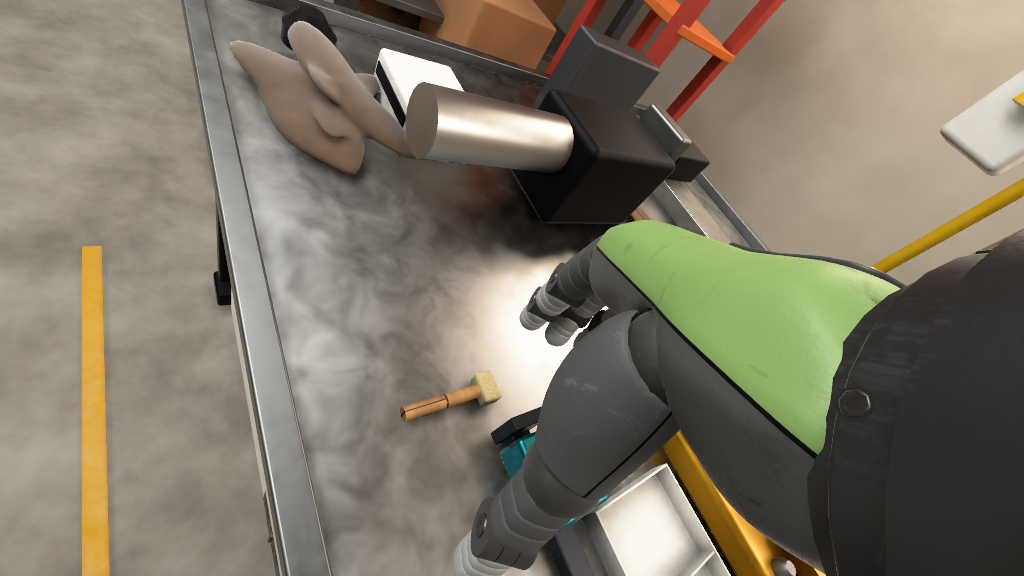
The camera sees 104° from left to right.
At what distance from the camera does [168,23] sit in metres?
1.837

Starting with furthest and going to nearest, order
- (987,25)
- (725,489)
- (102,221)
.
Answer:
1. (987,25)
2. (102,221)
3. (725,489)

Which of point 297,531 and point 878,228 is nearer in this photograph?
point 297,531

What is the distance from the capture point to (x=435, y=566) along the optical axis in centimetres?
37.3

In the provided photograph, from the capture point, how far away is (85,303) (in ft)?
3.567

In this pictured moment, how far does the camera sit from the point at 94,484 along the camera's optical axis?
0.905m

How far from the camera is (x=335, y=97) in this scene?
1.989 feet

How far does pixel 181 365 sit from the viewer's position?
111.6 cm

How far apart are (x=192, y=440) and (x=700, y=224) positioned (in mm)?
1422

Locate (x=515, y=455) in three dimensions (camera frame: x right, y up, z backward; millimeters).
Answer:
(4, -173, -416)

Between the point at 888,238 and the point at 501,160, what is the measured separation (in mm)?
1833

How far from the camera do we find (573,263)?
0.528 ft

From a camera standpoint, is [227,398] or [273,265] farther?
[227,398]

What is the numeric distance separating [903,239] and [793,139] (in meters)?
0.607

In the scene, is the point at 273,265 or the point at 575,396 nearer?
the point at 575,396

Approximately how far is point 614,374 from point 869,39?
2.315 meters

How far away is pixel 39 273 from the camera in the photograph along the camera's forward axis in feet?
3.541

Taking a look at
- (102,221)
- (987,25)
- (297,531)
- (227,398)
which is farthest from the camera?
(987,25)

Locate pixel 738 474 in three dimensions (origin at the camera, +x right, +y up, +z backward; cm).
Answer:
(3.4, -2.8, -6.1)

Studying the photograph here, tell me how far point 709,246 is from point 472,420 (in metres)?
0.426

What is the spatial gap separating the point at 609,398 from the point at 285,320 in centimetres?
43.9

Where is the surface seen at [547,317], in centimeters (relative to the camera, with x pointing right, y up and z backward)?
(1.8, -1.5, -20.1)

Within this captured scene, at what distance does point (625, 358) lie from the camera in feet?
0.281
